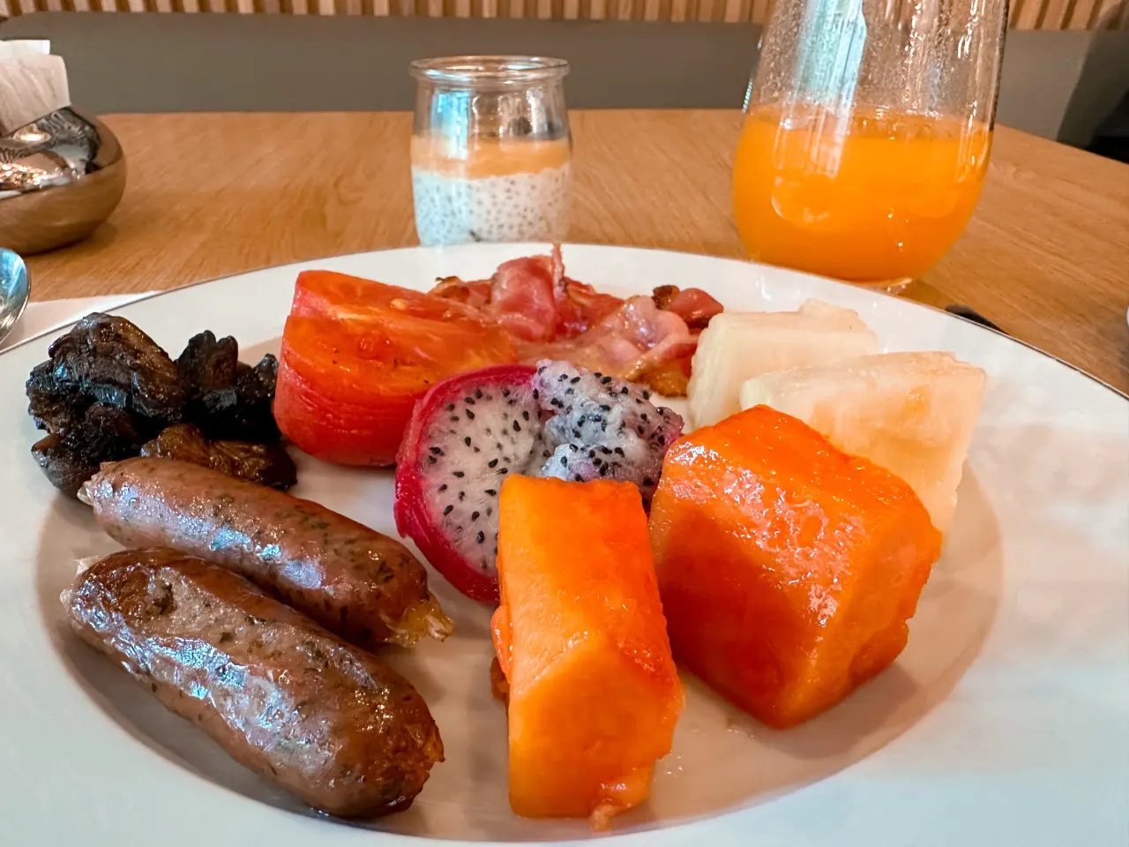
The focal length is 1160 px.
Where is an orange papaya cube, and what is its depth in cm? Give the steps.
Pixel: (580, 649)
Endpoints: (571, 483), (594, 826)
Size in the image = √((594 − 571)² + (826 − 483)²) = 344 px
Physical size ≈ 6.1 cm
Distance from the camera = focal length × physical size ÷ size in the image = 1160 × 6.1 ÷ 344 = 20.6 cm
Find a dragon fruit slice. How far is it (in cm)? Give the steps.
Pixel: (515, 443)
Endpoints: (395, 513), (648, 391)
Size in the image = √((648 − 395)² + (513 − 391)²) = 281 px
Physical size ≈ 6.8 cm
Distance from the camera = focal length × physical size ÷ size in the image = 1160 × 6.8 ÷ 281 = 28.1 cm
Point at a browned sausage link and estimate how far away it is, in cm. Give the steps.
Pixel: (262, 680)
Endpoints: (85, 572), (424, 778)
Size in the image = √((424 − 85)² + (778 − 572)²) = 397 px
Physical size ≈ 7.3 cm
Distance from the camera = focal length × physical size ÷ size in the image = 1160 × 7.3 ÷ 397 = 21.3 cm
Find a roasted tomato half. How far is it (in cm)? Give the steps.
Pixel: (370, 363)
Endpoints: (274, 409), (467, 317)
Size in the image = √((467 − 274)² + (409 − 317)²) = 214 px
Physical size ≈ 5.6 cm
Distance from the camera = focal length × physical size ÷ size in the image = 1160 × 5.6 ÷ 214 = 30.4 cm
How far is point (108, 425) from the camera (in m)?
0.285
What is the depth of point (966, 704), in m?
0.220
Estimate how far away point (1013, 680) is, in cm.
22.5
